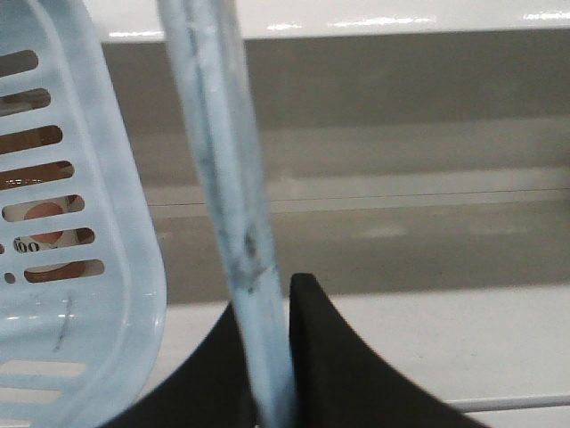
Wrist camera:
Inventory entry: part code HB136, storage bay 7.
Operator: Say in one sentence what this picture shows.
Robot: It is a close-up view of a slotted, light blue plastic container in front of a white and grey surface, with dark gripper-like shapes at the bottom.
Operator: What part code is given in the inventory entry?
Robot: HB136
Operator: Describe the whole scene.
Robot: A pale blue plastic basket with rows of slots stands on the left, and its out-of-focus handle or rim crosses the front of the view. Behind it are wide horizontal bands of white and grey, like the front of a cabinet or shelf. Dark, pointed shapes that look like gripper fingers show at the bottom.
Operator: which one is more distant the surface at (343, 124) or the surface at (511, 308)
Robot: The farther one is the surface at (343, 124).
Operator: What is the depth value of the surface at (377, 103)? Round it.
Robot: I'd estimate 0.55 meters.
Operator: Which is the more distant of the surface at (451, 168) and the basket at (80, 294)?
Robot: The surface at (451, 168), it's more distant.
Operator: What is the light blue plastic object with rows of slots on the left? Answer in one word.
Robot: Basket
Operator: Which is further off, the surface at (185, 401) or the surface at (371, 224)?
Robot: I'd go with the surface at (371, 224).
